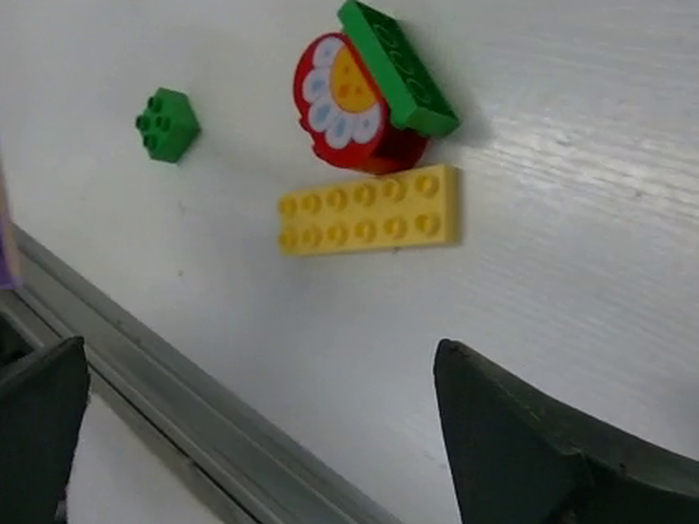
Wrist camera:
How far is the small green brick displaced sideways from the gripper fingers? Measure in mm. Count right as positive.
=> -63
If we only count the gripper's forward direction, how far is the green plate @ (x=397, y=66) from the fingertips? Measure in mm.
=> 148
How much reach is still needed along the approach axis to get level with the small green brick? Measure in mm.
=> 230
What side-to-side motion aligns the claw with the green plate? Measure in mm. Positive means right.
=> +50
